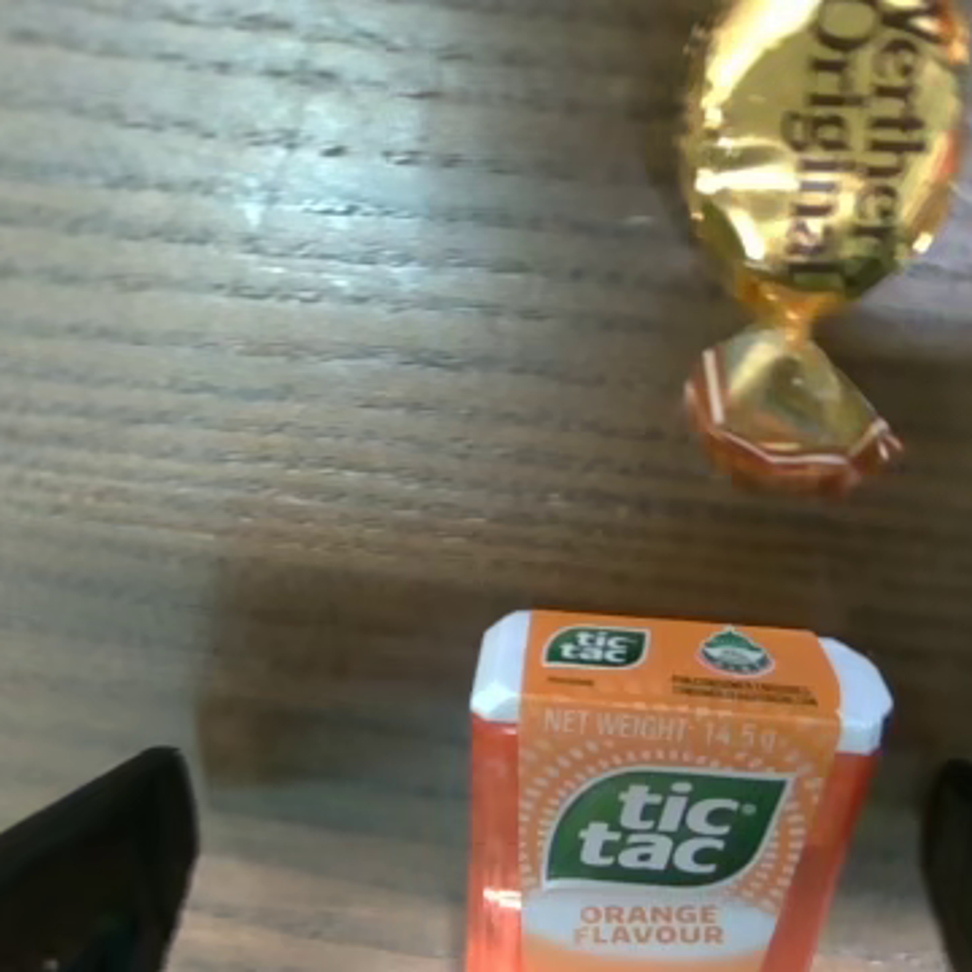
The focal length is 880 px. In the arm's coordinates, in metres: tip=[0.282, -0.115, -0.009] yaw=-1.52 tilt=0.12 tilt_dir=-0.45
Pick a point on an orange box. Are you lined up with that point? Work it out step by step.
Orange box: pixel (673, 770)
Where the gripper would land: (542, 812)
Error right in the image ≈ 0.012 m
Error up in the image ≈ 0.013 m
Image right, in the arm's axes = (cos(yaw), sin(yaw)) = (cos(-1.52), sin(-1.52)) = (0.051, -0.999)
Image up, in the arm's axes = (-sin(yaw), cos(yaw)) = (0.999, 0.051)
Move = error right × image right + error up × image up = 0.012 × (0.051, -0.999) + 0.013 × (0.999, 0.051) = (0.014, -0.011) m
New position = tip + move = (0.282, -0.115) + (0.014, -0.011) = (0.296, -0.126) m
Distance to move = √(0.014² + (-0.011)²) = 0.018 m
Lined up (within 0.02 m)? 0.018 < 0.02, so yes
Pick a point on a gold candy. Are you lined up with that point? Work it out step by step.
Gold candy: pixel (808, 147)
Where the gripper would land: (542, 812)
Error right in the image ≈ 0.020 m
Error up in the image ≈ 0.068 m
Image right, in the arm's axes = (cos(yaw), sin(yaw)) = (cos(-1.52), sin(-1.52)) = (0.051, -0.999)
Image up, in the arm's axes = (-sin(yaw), cos(yaw)) = (0.999, 0.051)
Move = error right × image right + error up × image up = 0.020 × (0.051, -0.999) + 0.068 × (0.999, 0.051) = (0.069, -0.017) m
New position = tip + move = (0.282, -0.115) + (0.069, -0.017) = (0.351, -0.132) m
Distance to move = √(0.069² + (-0.017)²) = 0.071 m
Lined up (within 0.02 m)? 0.071 ≥ 0.02, so no
